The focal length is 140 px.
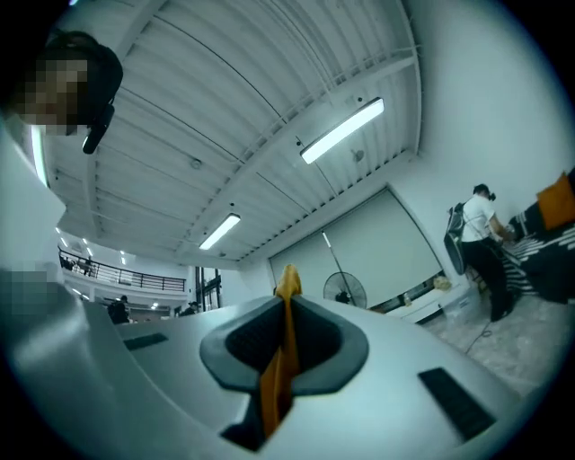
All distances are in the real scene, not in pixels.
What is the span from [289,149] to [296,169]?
35.8 centimetres

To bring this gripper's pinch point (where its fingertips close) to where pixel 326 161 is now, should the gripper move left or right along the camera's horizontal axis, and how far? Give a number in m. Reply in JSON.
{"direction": "right", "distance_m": 0.628}

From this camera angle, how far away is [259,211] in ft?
8.275

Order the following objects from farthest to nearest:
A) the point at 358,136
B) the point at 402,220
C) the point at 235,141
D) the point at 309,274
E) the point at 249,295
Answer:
the point at 249,295, the point at 309,274, the point at 402,220, the point at 358,136, the point at 235,141

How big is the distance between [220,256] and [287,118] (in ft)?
9.128

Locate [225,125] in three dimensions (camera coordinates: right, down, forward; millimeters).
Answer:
(-654, -1107, 1160)

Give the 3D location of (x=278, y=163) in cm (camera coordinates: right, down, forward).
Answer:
(-12.8, -92.1, 177.5)

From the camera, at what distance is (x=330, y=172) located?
7.128ft

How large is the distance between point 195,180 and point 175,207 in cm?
68.8

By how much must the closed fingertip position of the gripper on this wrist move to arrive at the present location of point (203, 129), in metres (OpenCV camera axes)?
(-0.885, -1.110, 1.004)

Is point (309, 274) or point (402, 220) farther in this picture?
point (309, 274)

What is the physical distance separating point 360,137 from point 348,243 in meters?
1.987

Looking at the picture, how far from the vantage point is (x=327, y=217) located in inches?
111.93

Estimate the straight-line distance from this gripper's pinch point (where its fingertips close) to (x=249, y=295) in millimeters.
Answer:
4095

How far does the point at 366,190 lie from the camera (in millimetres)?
2463

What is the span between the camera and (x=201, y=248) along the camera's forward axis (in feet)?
7.641

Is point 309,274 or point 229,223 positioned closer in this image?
point 229,223

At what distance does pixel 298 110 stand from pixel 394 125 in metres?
1.743

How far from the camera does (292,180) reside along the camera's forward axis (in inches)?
83.19

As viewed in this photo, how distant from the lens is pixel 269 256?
369.4 centimetres

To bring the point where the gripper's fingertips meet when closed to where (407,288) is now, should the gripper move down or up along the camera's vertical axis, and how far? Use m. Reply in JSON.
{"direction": "down", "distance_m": 0.989}

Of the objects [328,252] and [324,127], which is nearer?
[324,127]

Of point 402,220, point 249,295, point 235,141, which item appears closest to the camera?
point 235,141

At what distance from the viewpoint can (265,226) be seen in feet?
9.892

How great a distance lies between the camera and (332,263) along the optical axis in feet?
8.992

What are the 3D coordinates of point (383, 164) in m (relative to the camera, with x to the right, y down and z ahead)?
(2.020, -1.350, 2.336)

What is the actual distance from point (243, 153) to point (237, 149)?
92 millimetres
